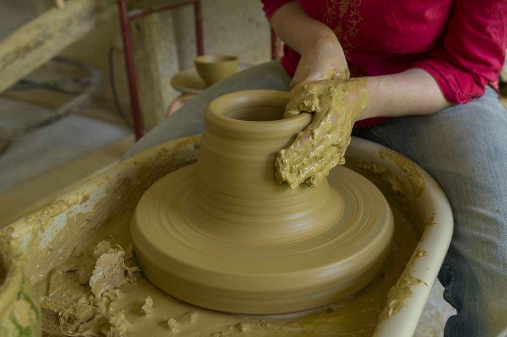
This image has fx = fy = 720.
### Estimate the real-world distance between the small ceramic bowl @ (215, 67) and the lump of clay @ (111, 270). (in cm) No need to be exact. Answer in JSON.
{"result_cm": 98}

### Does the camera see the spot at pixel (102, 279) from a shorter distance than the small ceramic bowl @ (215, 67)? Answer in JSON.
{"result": true}

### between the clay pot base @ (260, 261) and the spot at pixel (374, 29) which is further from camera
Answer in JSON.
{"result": "spot at pixel (374, 29)"}

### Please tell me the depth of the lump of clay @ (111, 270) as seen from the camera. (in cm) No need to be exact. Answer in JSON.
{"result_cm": 88}

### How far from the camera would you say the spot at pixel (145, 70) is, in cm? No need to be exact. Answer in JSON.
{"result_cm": 234}

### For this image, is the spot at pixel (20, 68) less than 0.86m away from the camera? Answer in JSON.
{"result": false}

